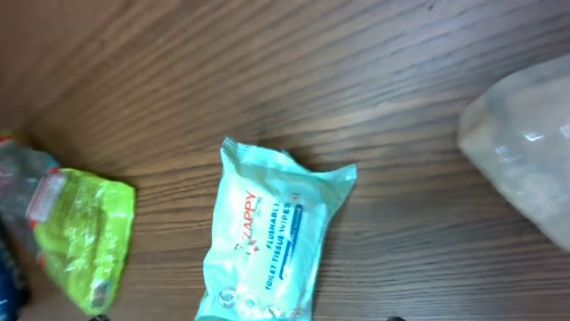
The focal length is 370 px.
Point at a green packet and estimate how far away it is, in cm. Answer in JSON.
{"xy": [82, 203], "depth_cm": 31.4}
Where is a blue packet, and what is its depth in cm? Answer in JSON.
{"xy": [280, 200], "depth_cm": 20.6}
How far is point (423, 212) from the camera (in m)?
0.212
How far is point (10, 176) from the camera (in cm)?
30.4
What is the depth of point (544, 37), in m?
0.168
